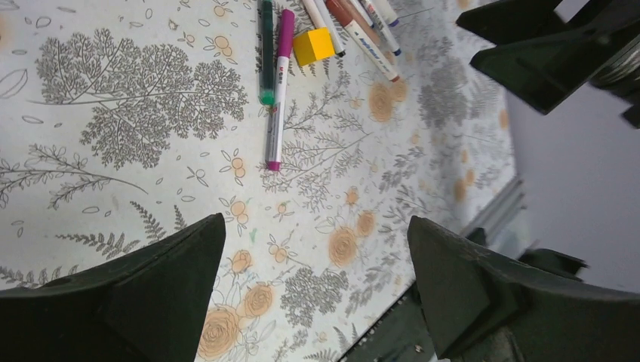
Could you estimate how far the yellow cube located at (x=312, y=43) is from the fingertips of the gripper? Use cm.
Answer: Looks like 19.5 centimeters.
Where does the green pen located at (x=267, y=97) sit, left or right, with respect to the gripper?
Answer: Left, that's it.
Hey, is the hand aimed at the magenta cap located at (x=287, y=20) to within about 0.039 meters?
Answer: yes
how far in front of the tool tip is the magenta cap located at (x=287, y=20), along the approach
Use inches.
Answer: About 8.3 inches.
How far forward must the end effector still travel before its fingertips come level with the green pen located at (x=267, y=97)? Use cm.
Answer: It's 15.1 centimeters.
